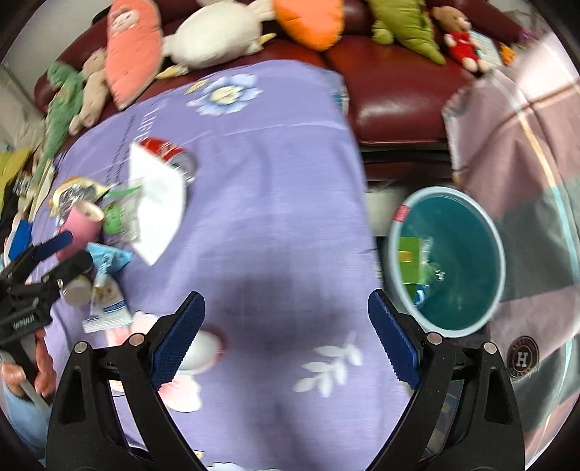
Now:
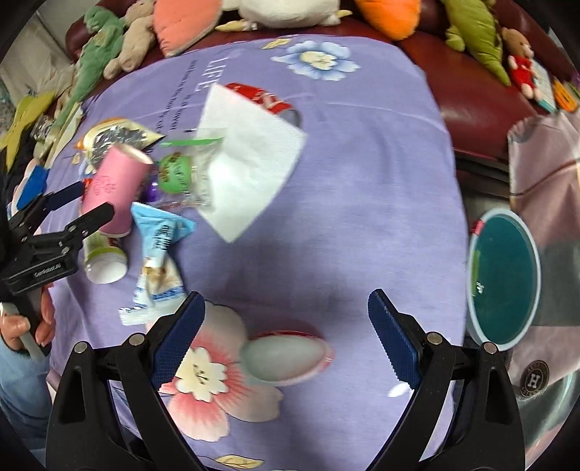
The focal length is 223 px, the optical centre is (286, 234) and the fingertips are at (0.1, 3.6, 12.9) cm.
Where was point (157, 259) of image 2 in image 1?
[101, 280]
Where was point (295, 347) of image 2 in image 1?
[200, 342]
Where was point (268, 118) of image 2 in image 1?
[160, 167]
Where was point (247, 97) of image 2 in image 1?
[151, 150]
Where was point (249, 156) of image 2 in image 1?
[157, 196]
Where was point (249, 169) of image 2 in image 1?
[159, 206]
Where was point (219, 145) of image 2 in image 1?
[140, 191]
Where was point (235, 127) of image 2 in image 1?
[147, 176]
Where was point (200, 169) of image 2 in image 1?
[129, 212]
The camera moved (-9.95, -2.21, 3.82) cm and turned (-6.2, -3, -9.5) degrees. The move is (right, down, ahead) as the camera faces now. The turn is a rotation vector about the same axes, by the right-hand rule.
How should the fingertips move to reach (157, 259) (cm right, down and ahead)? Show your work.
In image 1: (101, 280)
Lens distortion: too large to triangulate
Estimated depth ≈ 16.7 cm
Right of the camera ≈ -11.1 cm
Down from the camera ≈ 2.2 cm
Offset = (right, down, depth) − fingertips = (-11.1, 2.2, 16.7) − (0.1, 3.6, 12.9) = (-11.2, -1.4, 3.8) cm
Would closing now pinch that exact spot? no
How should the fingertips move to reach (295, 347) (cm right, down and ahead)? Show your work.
In image 1: (200, 342)
Lens distortion: too large to triangulate
Estimated depth ≈ 15.4 cm
Right of the camera ≈ 0.7 cm
Down from the camera ≈ 8.7 cm
Offset = (right, down, depth) − fingertips = (0.7, 8.7, 15.4) − (0.1, 3.6, 12.9) = (0.6, 5.1, 2.5) cm
Would closing now pinch that exact spot? no
